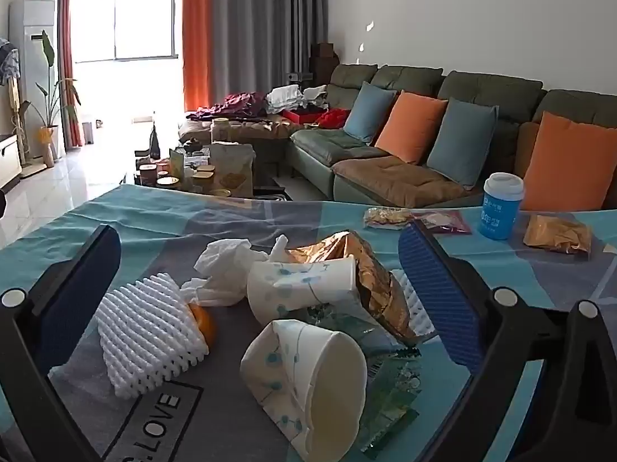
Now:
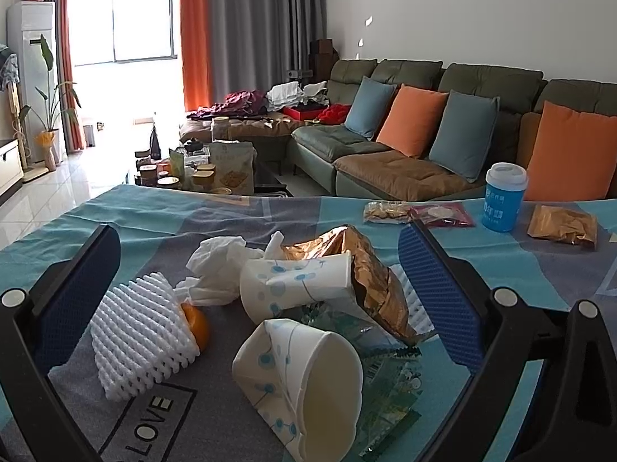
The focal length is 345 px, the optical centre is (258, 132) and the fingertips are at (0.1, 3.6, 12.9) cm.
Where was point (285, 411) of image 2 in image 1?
[291, 408]
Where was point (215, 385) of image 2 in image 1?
[221, 383]
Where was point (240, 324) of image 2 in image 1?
[246, 324]
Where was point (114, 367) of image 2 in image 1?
[124, 365]
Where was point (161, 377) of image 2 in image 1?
[170, 375]
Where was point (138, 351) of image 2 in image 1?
[147, 350]
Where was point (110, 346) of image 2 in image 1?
[119, 345]
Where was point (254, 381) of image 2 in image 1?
[262, 379]
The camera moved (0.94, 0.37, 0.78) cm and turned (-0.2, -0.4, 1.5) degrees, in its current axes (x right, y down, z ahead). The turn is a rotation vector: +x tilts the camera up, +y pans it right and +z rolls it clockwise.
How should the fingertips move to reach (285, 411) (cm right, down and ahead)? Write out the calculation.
Match in image 1: (291, 408)
Lens distortion: too large to triangulate
Estimated depth ≈ 14.3 cm
Right of the camera ≈ 1.5 cm
Down from the camera ≈ 15.5 cm
Offset = (right, down, depth) - fingertips = (1.5, 15.5, 14.3) - (0.1, 3.6, 12.9) = (1.4, 11.9, 1.4) cm
Is that point where the fingertips would close? no
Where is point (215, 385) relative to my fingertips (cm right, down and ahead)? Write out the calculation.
Match in image 1: (221, 383)
Lens distortion: too large to triangulate
Estimated depth ≈ 18.2 cm
Right of the camera ≈ -2.9 cm
Down from the camera ≈ 16.8 cm
Offset = (right, down, depth) - fingertips = (-2.9, 16.8, 18.2) - (0.1, 3.6, 12.9) = (-3.0, 13.2, 5.3) cm
Is that point where the fingertips would close? no
